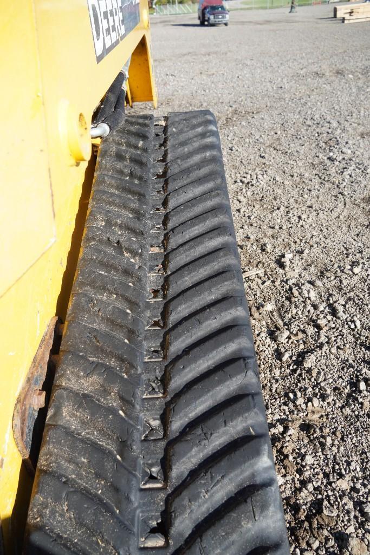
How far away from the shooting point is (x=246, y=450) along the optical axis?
1062 mm

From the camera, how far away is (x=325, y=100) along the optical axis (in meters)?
5.77

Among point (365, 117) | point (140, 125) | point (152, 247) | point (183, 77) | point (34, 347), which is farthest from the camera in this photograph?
point (183, 77)

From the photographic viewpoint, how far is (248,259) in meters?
2.83

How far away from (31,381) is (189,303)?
542 mm

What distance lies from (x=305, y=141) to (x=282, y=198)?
1.35 meters

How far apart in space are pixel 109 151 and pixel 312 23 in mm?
16426

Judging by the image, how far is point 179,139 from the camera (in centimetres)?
189

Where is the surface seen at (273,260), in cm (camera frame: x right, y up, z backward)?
(52, 10, -281)

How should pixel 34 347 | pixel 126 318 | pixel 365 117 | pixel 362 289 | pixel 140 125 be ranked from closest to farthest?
1. pixel 34 347
2. pixel 126 318
3. pixel 140 125
4. pixel 362 289
5. pixel 365 117

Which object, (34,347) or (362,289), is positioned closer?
(34,347)

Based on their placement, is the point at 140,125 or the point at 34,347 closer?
the point at 34,347

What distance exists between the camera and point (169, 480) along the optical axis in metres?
1.03

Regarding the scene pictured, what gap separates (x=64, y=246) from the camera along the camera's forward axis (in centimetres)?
121

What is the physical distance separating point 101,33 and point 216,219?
0.66m

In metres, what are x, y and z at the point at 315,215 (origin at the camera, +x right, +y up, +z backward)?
(0.90, 0.43, -3.26)

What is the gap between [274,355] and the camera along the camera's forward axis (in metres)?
2.19

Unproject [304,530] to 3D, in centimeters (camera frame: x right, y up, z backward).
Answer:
(39, -82, -153)

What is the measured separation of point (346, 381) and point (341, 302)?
53 centimetres

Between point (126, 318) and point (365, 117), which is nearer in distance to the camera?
point (126, 318)

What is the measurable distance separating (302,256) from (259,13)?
83.1 ft

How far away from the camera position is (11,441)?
0.87 meters

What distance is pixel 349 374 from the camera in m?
2.07
